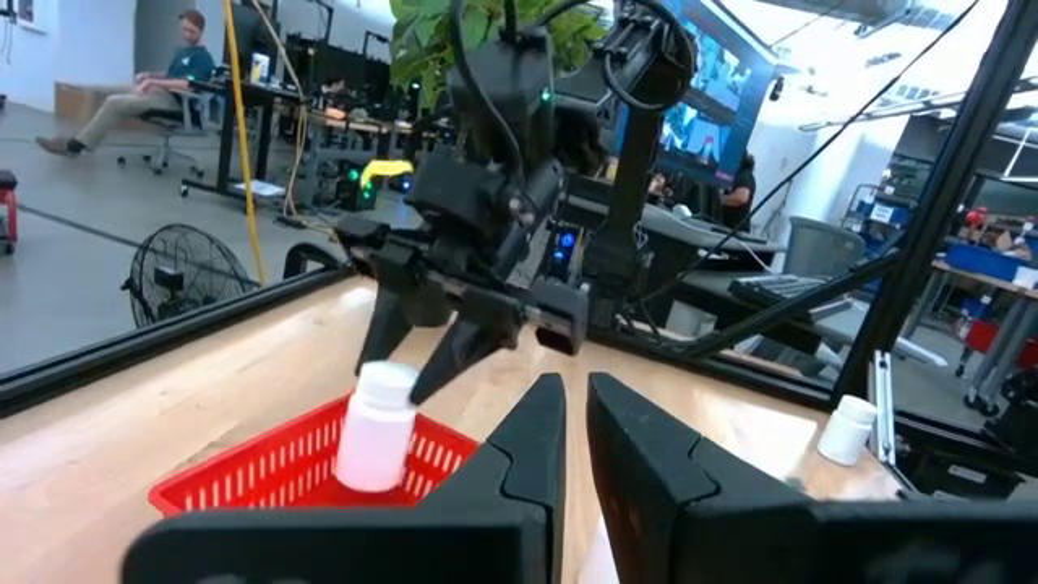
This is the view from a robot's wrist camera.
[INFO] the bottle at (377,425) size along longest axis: 77mm
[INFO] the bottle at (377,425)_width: 40mm
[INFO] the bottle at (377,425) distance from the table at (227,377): 219mm
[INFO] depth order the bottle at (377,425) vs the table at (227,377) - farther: The table
